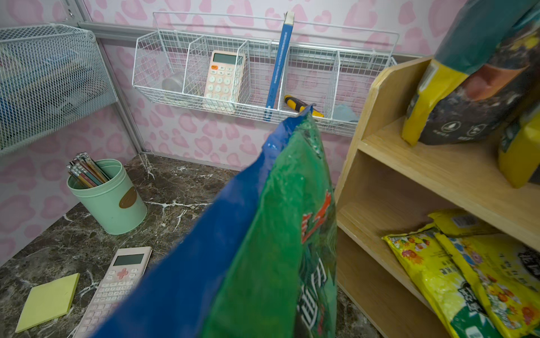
depth separation pixel (441, 48) to pixel (384, 253) = 0.08 m
pixel (366, 326) camera depth = 0.38 m
distance from camera to pixel (339, 286) = 0.42 m
depth of pixel (426, 53) = 0.43 m
